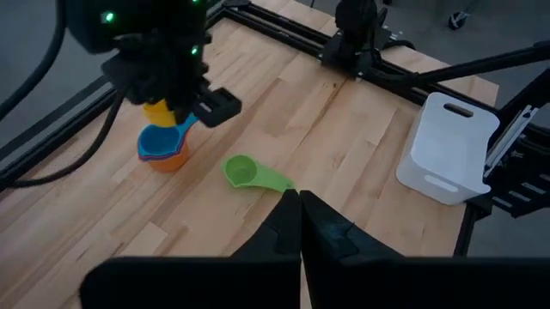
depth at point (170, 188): 51 cm
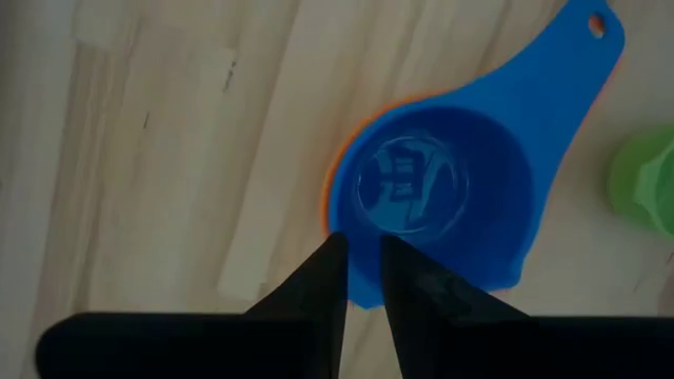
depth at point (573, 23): 17 cm
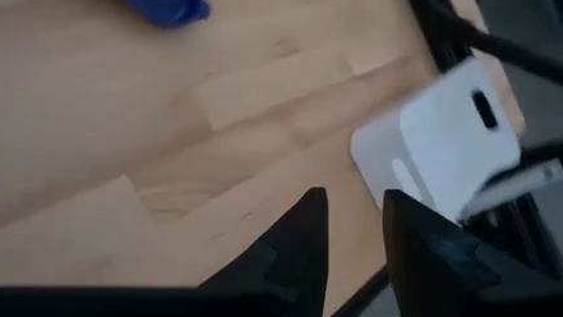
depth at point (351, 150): 44 cm
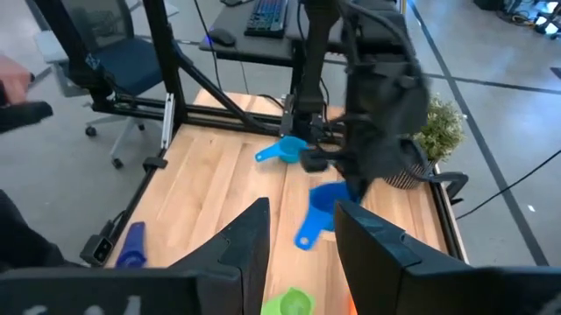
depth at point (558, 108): 273 cm
